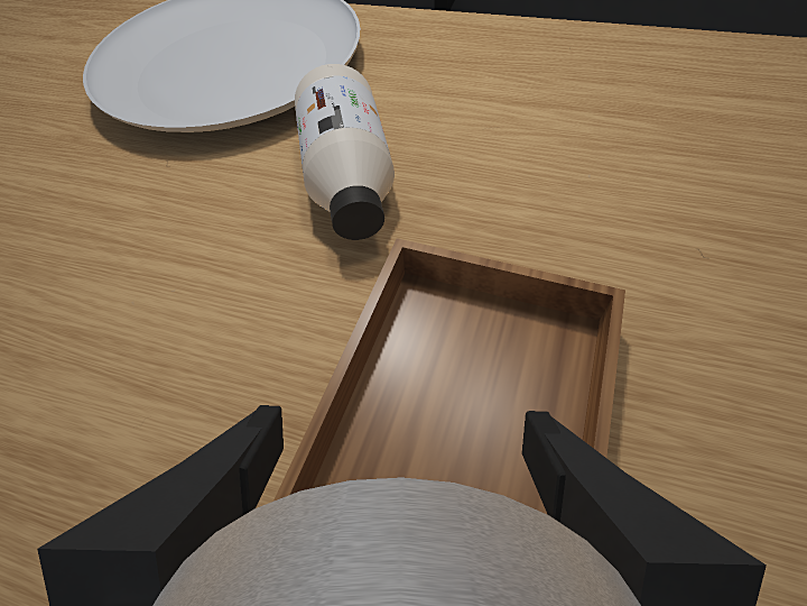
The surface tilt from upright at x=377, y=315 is 1 deg.
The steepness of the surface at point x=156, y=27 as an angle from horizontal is 31 deg.
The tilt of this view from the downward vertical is 34 deg.
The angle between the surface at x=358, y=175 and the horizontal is 36 deg.
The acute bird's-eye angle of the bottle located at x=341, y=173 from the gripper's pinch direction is 77 deg.
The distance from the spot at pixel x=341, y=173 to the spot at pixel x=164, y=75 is 10.4 inches.
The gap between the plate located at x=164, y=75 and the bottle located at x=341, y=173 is 0.7 inches.
